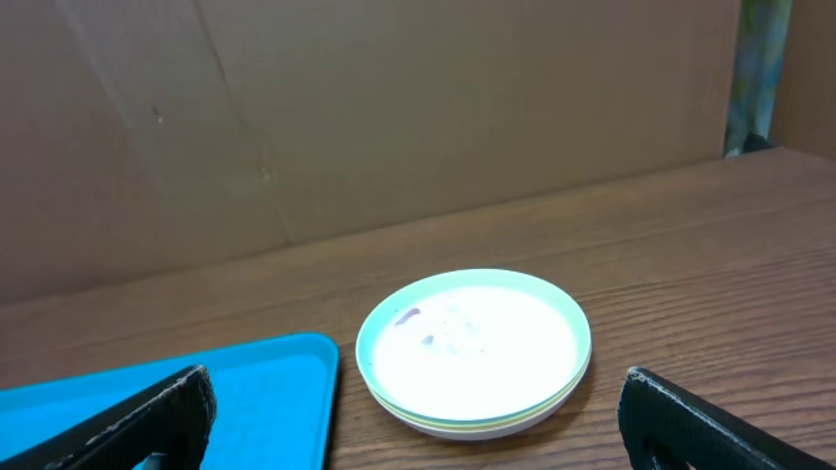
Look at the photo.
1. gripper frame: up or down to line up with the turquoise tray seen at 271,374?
down
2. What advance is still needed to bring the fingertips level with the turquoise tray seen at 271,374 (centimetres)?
22.6
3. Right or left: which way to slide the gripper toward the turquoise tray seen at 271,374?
left
